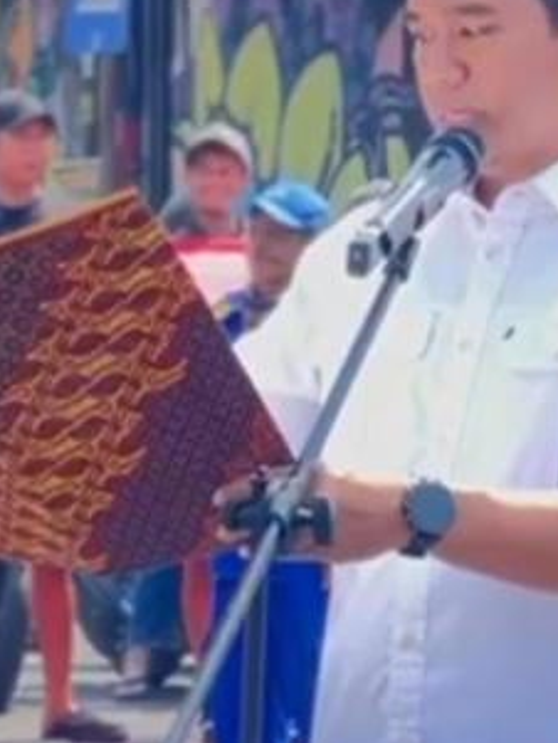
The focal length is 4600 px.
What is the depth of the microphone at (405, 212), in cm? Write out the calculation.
Edge pixels: (473, 132), (352, 277)
Physical size across the line of sight ≈ 19.0 cm
Size in the image = sqrt((473 - 352)^2 + (277 - 132)^2) = 189 px
Distance = focal length * physical size / size in the image = 4600 * 19.0 / 189 = 462.4 cm
